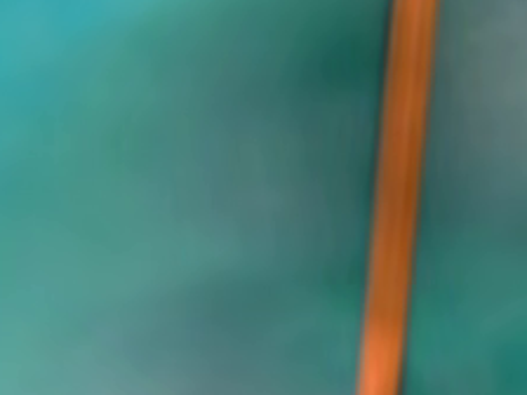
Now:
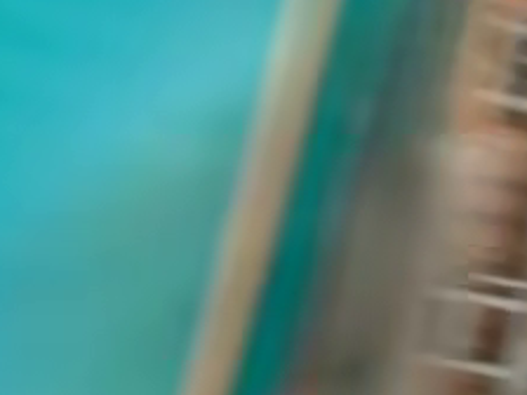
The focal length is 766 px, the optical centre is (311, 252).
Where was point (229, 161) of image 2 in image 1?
out of view
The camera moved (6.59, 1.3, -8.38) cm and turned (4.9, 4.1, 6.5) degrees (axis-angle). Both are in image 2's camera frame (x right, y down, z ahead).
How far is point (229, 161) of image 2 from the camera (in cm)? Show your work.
Same point in image 1: out of view, so can't triangulate
Depth by eye ~ 21.3 cm
